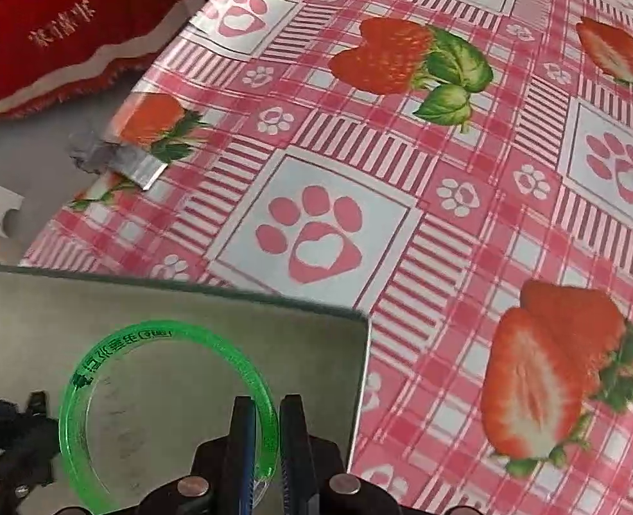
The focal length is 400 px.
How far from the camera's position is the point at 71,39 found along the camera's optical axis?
727 millimetres

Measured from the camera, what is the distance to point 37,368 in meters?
0.157

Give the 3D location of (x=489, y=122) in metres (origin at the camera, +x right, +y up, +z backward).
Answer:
(0.089, 0.070, -0.180)

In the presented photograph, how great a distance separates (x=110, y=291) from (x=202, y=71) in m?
0.149

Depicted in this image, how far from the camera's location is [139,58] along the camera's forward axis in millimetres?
809

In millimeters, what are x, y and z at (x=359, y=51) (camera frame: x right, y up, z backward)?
(28, 119, -205)

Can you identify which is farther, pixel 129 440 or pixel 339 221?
pixel 339 221

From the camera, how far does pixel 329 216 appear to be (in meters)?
0.171

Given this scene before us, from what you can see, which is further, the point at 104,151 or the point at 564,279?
the point at 104,151

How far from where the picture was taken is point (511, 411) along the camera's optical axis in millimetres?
135

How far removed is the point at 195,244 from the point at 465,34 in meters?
0.204

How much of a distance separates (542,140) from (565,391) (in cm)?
12.0

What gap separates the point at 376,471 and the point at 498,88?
19.8 cm

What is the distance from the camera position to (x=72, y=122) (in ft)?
3.146

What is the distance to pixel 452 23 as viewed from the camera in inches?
8.27

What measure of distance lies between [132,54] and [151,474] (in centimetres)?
96.3

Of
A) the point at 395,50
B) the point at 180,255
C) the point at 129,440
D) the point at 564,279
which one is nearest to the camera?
the point at 129,440

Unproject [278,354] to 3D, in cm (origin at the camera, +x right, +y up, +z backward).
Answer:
(-1.4, -3.5, -14.0)

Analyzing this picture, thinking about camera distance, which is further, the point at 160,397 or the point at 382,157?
the point at 382,157

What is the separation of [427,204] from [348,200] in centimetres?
3.5

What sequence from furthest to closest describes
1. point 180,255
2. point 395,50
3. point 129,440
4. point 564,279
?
point 395,50 → point 180,255 → point 564,279 → point 129,440

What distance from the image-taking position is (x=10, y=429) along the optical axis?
122 millimetres

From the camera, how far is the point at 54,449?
0.127m
